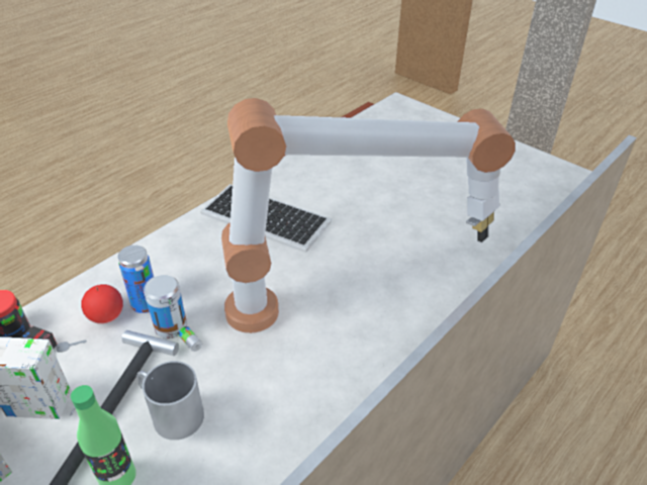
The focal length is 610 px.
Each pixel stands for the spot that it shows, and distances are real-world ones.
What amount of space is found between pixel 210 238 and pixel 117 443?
2.028 feet

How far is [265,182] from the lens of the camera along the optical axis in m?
1.027

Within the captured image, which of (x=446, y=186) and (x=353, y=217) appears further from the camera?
(x=446, y=186)

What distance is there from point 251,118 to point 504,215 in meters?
0.817

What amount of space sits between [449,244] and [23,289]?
1.734 m

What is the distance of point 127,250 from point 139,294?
0.310ft

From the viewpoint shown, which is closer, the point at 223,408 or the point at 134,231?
the point at 223,408

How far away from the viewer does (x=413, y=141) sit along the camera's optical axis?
1058 millimetres

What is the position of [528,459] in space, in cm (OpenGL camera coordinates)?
(62.0, -65.7, -184.1)

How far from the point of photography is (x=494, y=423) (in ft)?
6.320

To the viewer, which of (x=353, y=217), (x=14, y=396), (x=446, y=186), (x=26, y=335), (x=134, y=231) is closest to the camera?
(x=14, y=396)

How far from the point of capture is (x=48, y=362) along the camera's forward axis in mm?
1026

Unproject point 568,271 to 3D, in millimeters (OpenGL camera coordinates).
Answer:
(681, -80, -1688)

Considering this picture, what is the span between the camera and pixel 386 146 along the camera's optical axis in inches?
41.11

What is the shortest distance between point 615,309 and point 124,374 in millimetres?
1888

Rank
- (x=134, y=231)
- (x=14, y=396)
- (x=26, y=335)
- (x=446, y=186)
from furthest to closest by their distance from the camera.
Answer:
(x=134, y=231) > (x=446, y=186) > (x=26, y=335) > (x=14, y=396)

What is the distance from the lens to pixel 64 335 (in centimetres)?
122.1

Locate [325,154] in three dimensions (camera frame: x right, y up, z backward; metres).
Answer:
(0.003, 0.150, -1.027)

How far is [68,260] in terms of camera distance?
2.484 metres

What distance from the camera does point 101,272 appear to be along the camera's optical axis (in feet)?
4.460

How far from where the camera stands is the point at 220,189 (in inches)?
112.47

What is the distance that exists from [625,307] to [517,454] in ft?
2.705

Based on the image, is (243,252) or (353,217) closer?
(243,252)
